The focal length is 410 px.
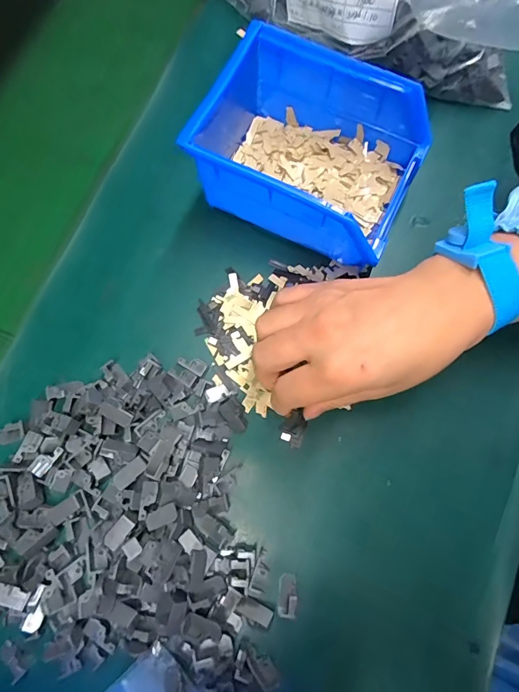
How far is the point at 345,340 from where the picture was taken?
21.2 cm

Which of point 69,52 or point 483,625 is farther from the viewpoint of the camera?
point 69,52

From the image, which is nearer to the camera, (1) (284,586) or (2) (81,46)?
(1) (284,586)

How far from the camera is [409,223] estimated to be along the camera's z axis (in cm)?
31.5

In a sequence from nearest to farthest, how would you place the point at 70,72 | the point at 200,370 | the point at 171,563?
the point at 171,563 < the point at 200,370 < the point at 70,72

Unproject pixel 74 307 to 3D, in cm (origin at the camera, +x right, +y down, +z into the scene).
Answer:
(-13.1, -2.7, 29.2)

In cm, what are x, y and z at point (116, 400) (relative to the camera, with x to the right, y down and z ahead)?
(-9.1, 3.5, 26.3)

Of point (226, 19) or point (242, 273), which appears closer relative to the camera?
point (242, 273)

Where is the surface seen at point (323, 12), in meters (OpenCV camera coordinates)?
(0.049, -0.254, 0.314)

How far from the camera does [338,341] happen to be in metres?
0.212

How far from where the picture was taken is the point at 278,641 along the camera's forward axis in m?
0.243

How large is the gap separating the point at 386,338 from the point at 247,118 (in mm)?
224

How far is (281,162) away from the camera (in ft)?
1.008

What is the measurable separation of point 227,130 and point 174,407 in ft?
0.688

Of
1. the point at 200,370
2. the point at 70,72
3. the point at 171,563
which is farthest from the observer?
the point at 70,72

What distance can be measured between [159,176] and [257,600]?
0.996ft

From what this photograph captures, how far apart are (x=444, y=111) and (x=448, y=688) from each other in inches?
15.93

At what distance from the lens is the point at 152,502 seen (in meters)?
0.243

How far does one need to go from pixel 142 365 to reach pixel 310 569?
0.168 meters

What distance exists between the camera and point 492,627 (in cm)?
24.9

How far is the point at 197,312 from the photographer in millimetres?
293

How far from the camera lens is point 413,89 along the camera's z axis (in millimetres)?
259

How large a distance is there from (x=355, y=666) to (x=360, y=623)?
22 mm
